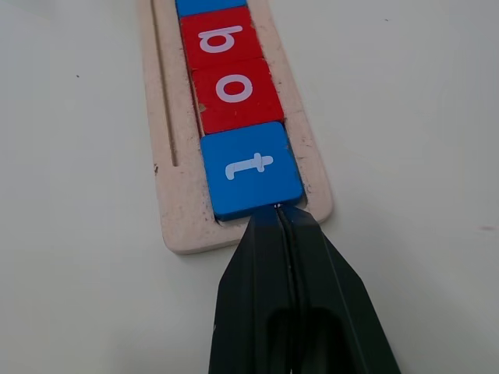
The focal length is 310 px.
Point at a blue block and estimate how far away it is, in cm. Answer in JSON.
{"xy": [250, 165], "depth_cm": 11.2}
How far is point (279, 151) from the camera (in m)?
0.11
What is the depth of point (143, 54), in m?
0.14
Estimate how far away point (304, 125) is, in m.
0.13
